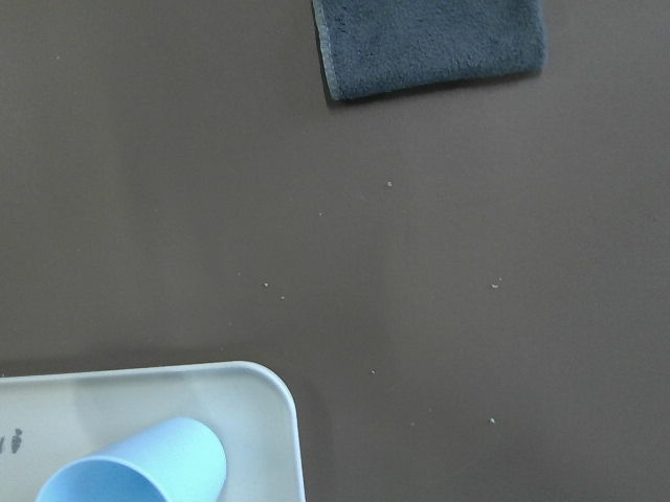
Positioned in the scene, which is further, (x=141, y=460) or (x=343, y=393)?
(x=343, y=393)

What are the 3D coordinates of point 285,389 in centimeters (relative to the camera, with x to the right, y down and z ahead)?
(-3.0, 8.3, 28.6)

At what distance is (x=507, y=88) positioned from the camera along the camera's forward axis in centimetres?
27.7

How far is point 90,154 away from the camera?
315 mm

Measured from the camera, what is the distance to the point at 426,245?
284 millimetres

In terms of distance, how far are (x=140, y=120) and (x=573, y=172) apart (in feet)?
0.86

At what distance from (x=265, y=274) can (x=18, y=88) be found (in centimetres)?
21.1

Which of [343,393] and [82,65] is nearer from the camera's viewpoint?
[343,393]

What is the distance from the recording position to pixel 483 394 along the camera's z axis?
0.917 feet

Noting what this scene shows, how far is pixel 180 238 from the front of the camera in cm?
30.6

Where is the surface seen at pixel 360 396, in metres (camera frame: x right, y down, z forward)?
(0.015, 0.088, 0.289)

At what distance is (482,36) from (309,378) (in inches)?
8.69

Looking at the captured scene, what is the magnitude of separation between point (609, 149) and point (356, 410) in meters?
0.21

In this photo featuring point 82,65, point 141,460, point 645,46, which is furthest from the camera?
point 82,65

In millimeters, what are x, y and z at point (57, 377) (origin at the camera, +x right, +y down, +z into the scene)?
(-181, 83, 313)

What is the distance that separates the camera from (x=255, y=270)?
29.9 cm

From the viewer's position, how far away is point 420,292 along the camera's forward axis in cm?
28.4

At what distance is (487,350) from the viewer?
0.28 metres

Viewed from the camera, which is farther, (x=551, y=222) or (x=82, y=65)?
(x=82, y=65)

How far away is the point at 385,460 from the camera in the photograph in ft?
0.94

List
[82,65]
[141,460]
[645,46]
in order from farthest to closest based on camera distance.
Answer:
1. [82,65]
2. [645,46]
3. [141,460]

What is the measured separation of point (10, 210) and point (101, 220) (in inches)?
2.62

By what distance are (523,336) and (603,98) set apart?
14.0 cm
